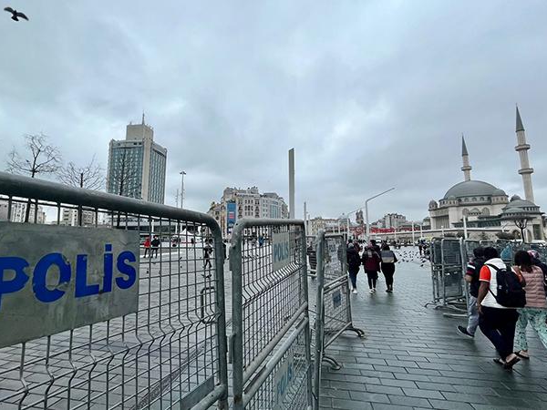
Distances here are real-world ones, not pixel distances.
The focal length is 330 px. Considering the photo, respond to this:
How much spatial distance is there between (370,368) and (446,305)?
15.9 ft

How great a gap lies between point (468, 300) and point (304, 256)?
210 inches

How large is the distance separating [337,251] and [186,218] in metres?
6.48

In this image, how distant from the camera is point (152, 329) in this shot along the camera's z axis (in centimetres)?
158

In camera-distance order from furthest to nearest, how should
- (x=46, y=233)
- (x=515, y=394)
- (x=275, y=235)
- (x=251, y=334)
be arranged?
(x=515, y=394) > (x=275, y=235) > (x=251, y=334) > (x=46, y=233)

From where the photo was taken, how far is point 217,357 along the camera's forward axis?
5.53 feet

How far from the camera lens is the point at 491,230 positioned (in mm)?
79935

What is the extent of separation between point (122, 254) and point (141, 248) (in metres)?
0.22

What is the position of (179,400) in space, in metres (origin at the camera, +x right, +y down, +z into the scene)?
(-0.41, 0.84, 1.40)

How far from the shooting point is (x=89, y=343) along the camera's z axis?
106 centimetres

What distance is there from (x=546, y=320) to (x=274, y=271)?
5541 mm

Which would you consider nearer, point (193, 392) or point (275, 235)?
point (193, 392)

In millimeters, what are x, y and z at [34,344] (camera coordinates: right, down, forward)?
(-953, 557, 1271)

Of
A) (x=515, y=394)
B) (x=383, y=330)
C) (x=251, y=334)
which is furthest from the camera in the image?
(x=383, y=330)

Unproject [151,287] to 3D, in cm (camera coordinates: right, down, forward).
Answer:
(-58, 39, 155)

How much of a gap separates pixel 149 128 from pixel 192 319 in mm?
51878

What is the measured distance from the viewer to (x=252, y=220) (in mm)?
2053

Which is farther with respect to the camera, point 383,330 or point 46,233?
point 383,330

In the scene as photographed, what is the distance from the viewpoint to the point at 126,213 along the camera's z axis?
1316mm

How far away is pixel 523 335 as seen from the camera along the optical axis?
5368 mm

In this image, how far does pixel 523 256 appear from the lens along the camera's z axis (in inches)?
206

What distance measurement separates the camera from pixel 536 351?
5645 millimetres

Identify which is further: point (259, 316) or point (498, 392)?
point (498, 392)
